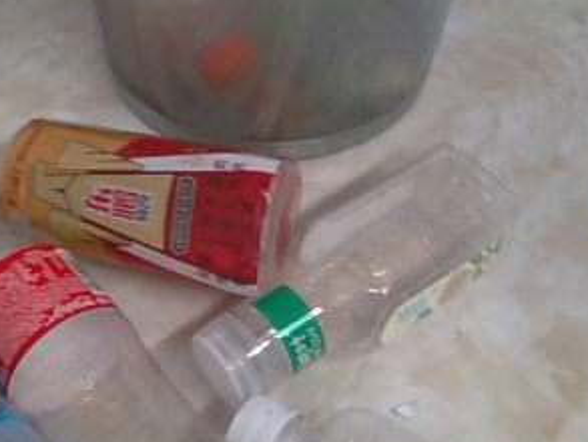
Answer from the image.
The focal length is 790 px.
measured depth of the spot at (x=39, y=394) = 32 cm
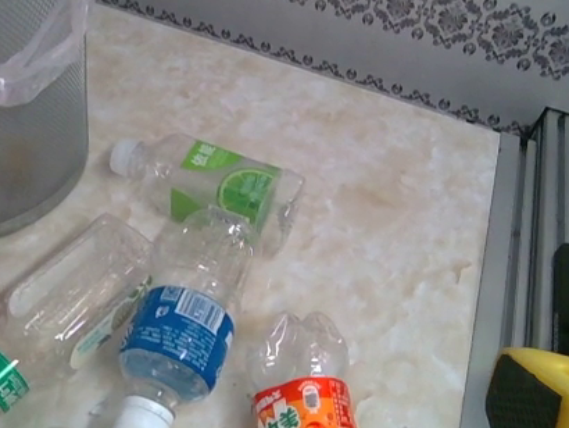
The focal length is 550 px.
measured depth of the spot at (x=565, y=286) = 47 cm
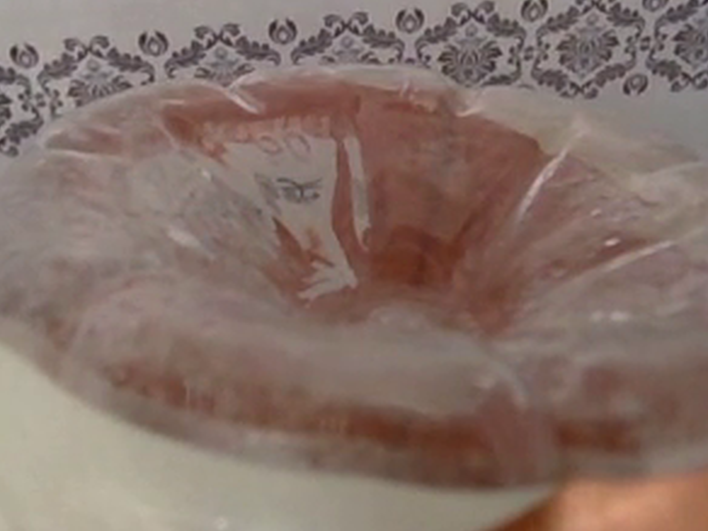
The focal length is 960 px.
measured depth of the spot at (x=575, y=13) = 45 cm
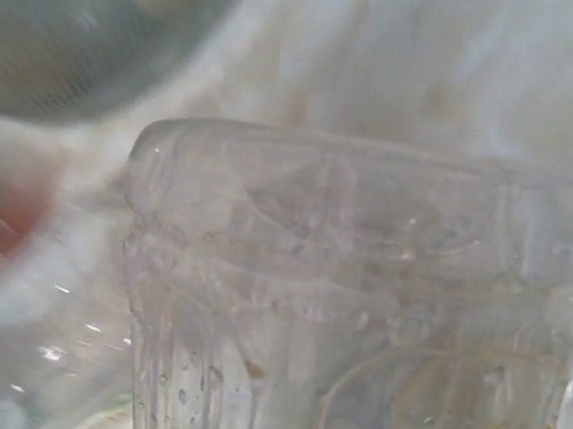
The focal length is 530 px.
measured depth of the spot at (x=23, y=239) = 22 cm
